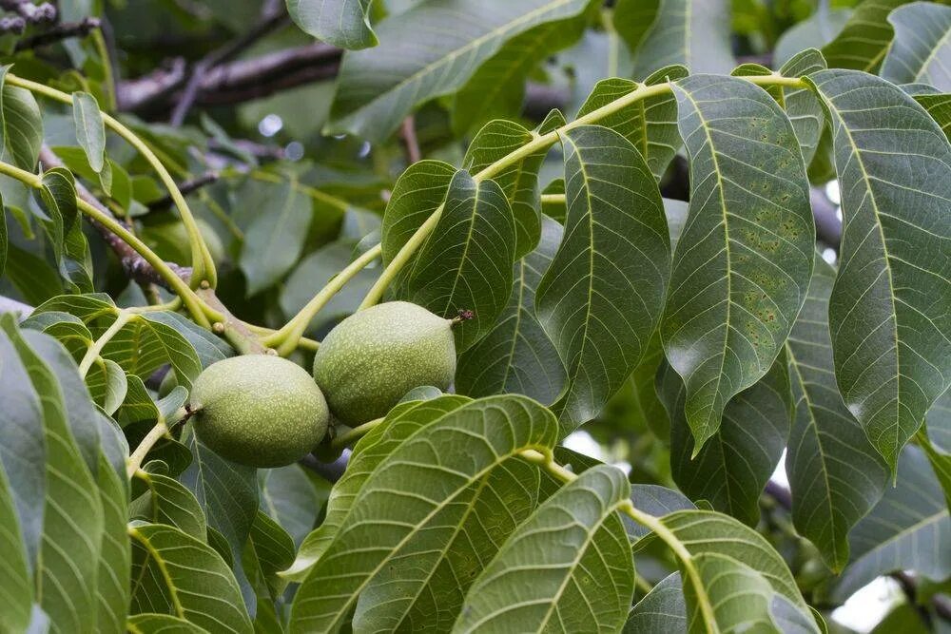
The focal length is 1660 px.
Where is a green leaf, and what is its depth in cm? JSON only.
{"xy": [735, 244], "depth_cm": 54.5}
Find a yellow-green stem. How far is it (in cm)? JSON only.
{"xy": [542, 145], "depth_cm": 58.9}
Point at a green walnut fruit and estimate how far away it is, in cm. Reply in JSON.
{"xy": [259, 410], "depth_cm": 53.4}
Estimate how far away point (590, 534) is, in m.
0.466
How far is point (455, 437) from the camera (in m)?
0.476
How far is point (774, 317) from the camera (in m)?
0.539
